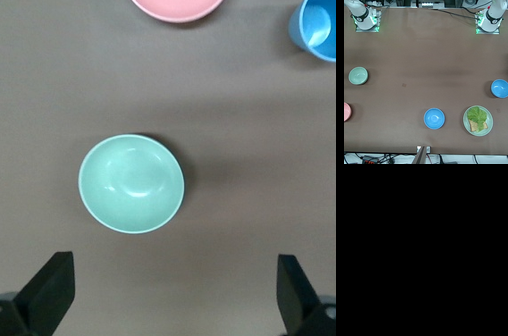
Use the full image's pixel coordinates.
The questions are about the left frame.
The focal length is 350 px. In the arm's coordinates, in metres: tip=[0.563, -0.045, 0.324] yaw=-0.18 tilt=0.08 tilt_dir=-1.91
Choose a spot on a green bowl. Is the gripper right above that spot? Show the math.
Green bowl: pixel (131, 184)
Going straight down, the gripper lands at: (194, 132)
Gap right in the picture ≈ -0.090 m
Gap up in the picture ≈ -0.073 m
Picture right, in the arm's axes = (cos(yaw), sin(yaw)) = (cos(-0.18), sin(-0.18)) = (0.984, -0.179)
Picture up, in the arm's axes = (-sin(yaw), cos(yaw)) = (0.179, 0.984)
Move = gap right * picture right + gap up * picture up = -0.090 * (0.984, -0.179) + (-0.073) * (0.179, 0.984) = (-0.102, -0.056) m
Goal = tip + move = (0.563, -0.045) + (-0.102, -0.056) = (0.461, -0.101) m
Distance to move = sqrt((-0.102)^2 + (-0.056)^2) = 0.116 m
Lined up (within 0.02 m)? 0.116 >= 0.02, so no
